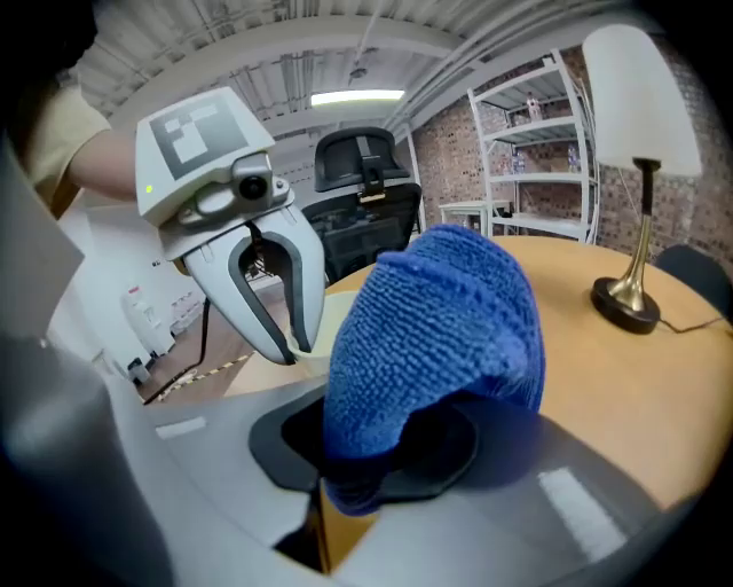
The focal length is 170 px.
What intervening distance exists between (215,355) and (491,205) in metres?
3.351

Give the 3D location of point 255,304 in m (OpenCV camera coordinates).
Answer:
(-0.069, 0.010, 0.094)

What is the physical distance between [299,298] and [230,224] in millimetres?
68

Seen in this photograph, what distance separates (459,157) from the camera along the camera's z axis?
6.932 feet

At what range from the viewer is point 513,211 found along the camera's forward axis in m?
1.673

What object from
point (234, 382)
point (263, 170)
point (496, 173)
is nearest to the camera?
point (263, 170)

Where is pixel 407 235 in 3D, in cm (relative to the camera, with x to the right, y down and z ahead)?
(18.0, -24.9, 78.1)

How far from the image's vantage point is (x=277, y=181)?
10.1 centimetres

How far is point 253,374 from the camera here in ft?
0.677

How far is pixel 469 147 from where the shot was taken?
1870mm

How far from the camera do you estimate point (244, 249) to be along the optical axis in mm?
97

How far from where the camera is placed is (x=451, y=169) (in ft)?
7.739

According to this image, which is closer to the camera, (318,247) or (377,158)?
(318,247)

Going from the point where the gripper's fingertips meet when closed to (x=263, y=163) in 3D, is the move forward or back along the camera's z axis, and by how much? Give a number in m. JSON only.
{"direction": "back", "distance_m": 0.027}

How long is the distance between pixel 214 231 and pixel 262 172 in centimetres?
4.8

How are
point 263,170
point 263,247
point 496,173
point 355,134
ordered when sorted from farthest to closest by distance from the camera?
point 496,173 → point 355,134 → point 263,247 → point 263,170

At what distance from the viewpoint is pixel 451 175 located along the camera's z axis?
242.2cm

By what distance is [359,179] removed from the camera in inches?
18.87

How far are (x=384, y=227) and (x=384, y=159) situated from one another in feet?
0.841

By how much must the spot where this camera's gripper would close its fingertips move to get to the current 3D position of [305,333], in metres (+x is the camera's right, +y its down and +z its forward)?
(-0.035, -0.023, 0.002)

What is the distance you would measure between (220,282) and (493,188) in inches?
110.21

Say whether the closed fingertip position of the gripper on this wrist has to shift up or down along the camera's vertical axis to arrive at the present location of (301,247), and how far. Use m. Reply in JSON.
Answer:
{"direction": "up", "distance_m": 0.083}

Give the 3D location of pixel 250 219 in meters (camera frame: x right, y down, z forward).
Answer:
(-0.080, -0.047, 0.099)

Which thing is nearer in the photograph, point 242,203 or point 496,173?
point 242,203

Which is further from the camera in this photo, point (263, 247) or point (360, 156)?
point (360, 156)

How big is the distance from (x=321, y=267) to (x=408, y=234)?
73.1 cm

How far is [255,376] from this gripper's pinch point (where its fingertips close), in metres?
0.193
